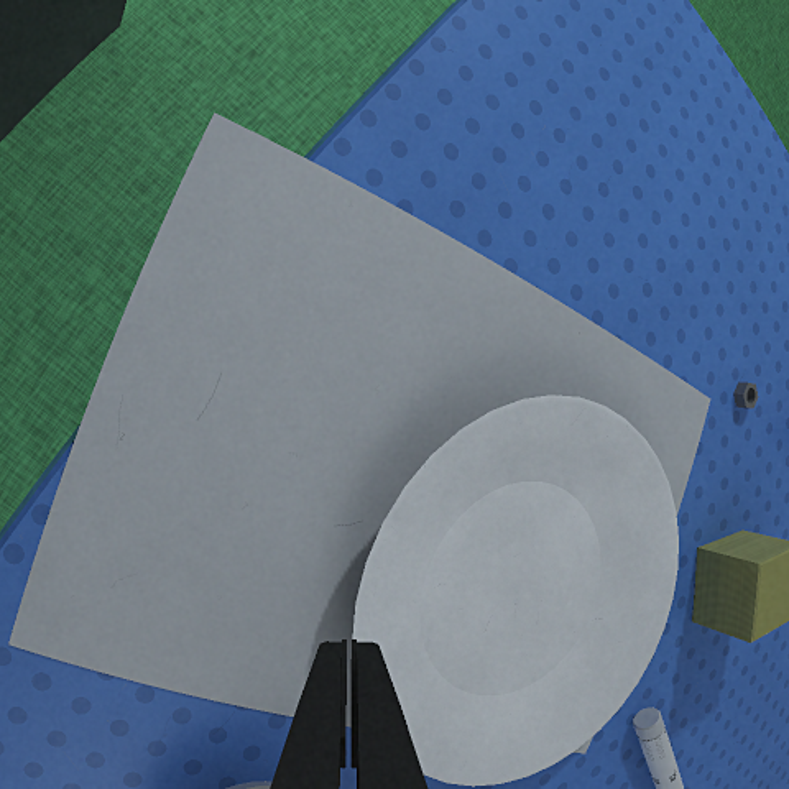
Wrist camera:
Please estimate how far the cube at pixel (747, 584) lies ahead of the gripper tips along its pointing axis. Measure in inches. About 8.6in
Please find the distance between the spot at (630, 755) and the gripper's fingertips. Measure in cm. About 38.6cm
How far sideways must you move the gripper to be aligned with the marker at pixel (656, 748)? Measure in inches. 7.6in to the right
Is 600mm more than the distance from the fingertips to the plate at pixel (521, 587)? Yes
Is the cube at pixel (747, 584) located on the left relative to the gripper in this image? No
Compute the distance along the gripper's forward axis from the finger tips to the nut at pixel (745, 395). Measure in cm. About 28.9cm
